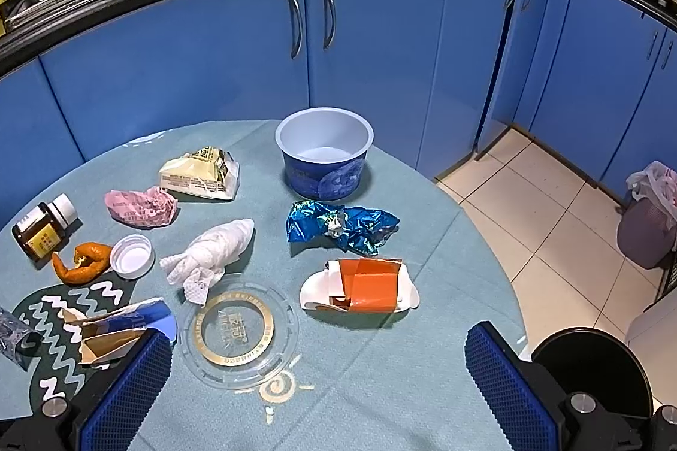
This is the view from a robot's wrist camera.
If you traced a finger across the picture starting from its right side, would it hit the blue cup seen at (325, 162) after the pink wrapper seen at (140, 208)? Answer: No
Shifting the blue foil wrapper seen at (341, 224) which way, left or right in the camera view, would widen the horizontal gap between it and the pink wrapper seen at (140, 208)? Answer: Right
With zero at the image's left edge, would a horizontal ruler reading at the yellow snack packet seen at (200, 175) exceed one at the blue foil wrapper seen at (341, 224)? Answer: No
